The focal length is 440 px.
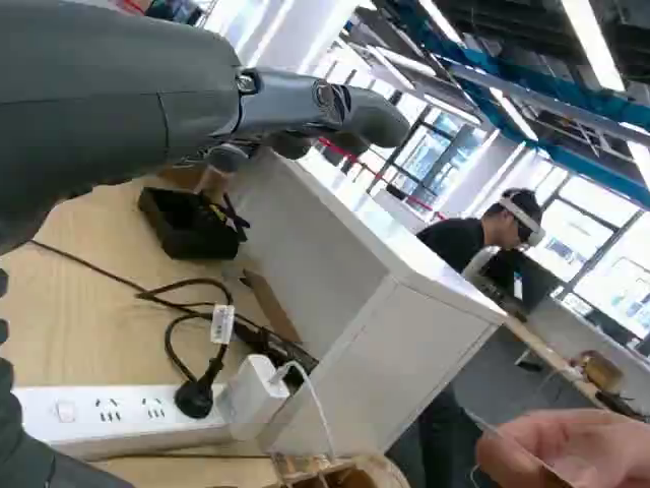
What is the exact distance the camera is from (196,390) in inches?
15.45

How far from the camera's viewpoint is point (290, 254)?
0.79m

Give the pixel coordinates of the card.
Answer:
(499, 429)

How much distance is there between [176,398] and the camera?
393 millimetres

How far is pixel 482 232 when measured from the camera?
77.27 inches
